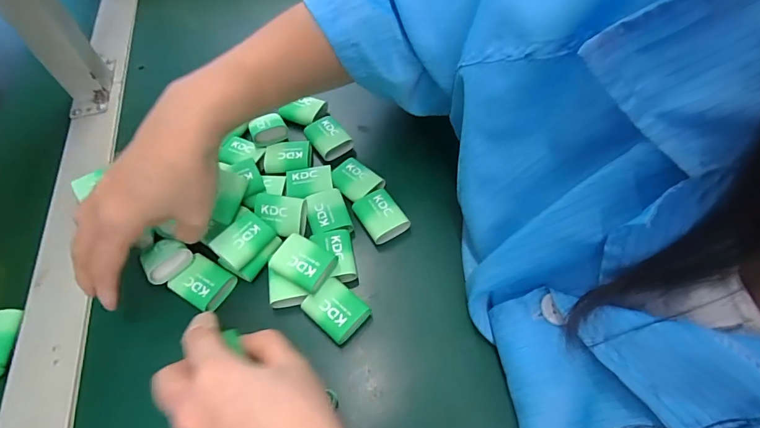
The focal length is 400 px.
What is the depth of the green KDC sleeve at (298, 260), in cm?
31.1
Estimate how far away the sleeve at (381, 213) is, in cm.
35.2
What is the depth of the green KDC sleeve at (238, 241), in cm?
32.5
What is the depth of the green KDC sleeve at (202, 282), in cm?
32.1
